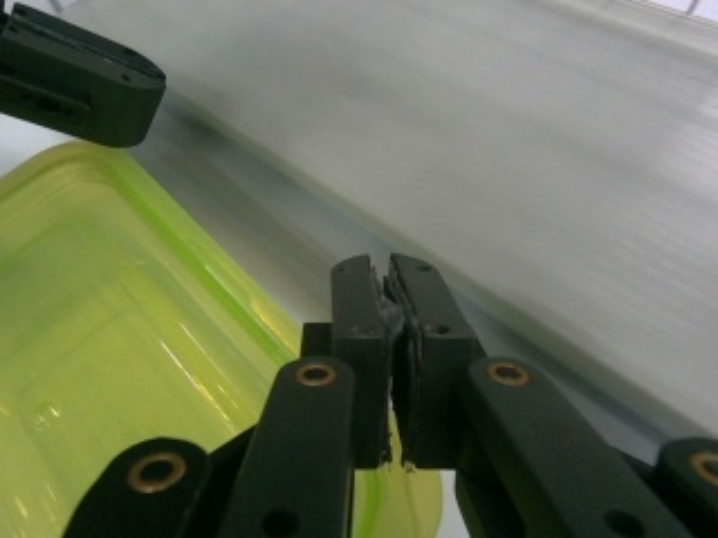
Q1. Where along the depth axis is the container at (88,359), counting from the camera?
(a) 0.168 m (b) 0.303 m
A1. (a)

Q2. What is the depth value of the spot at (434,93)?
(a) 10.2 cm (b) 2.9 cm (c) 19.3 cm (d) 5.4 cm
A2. (c)

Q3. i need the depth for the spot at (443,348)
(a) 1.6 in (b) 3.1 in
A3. (b)

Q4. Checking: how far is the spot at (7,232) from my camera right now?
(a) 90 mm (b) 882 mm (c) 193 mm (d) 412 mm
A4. (c)

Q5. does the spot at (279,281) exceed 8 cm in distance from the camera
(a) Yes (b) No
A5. (a)

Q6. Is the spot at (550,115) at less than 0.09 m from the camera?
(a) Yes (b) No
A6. (b)

